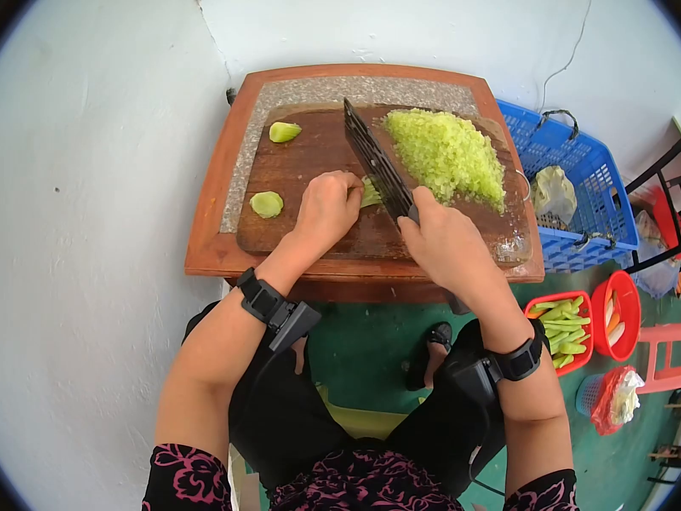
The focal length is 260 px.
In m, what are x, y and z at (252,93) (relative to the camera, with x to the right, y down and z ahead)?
(-0.195, -0.360, 0.478)

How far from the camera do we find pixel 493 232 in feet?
1.099

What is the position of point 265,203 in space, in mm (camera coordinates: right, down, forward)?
(-104, -72, 350)

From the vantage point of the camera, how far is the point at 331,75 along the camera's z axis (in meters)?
0.479

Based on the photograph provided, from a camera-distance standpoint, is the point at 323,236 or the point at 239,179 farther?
the point at 239,179

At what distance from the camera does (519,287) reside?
2.427 ft

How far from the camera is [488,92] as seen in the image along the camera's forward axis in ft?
1.494

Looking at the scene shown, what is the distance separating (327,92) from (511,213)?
418 mm

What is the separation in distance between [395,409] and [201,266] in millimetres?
655

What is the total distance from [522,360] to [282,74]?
67.1cm

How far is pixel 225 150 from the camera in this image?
17.01 inches

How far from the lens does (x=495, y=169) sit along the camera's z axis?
353 millimetres

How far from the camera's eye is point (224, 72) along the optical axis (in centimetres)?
52.0

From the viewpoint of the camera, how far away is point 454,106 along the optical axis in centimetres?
44.2

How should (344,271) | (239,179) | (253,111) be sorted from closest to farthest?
(344,271) < (239,179) < (253,111)

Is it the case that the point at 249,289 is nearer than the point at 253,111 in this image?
Yes

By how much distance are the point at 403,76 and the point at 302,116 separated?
0.262 meters

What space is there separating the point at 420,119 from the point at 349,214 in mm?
209

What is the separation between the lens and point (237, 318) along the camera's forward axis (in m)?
0.244

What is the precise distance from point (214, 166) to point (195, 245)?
0.499 feet

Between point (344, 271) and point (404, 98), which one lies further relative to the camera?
point (404, 98)

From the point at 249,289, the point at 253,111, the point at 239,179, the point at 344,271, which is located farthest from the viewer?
the point at 253,111

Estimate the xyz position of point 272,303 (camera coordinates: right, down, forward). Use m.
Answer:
(-0.069, 0.049, 0.258)
